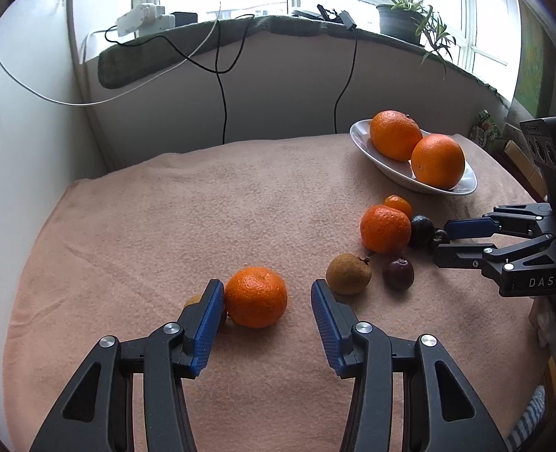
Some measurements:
1. Depth of point column 439, row 222 from the viewer?
about 18.6 centimeters
2. Figure out whether point column 315, row 180 or point column 375, row 82 is nearer the camera.
point column 315, row 180
3. Relative to the camera, is point column 134, row 186 nearer than point column 449, row 123? Reply YES or NO.
YES
4. Depth ordering question: point column 404, row 142 in front of point column 264, row 344 relative to the camera? Reply YES or NO.
NO
5. How far apart are point column 449, row 123 and point column 264, row 344 in real space, point to point?
about 83.9 centimeters
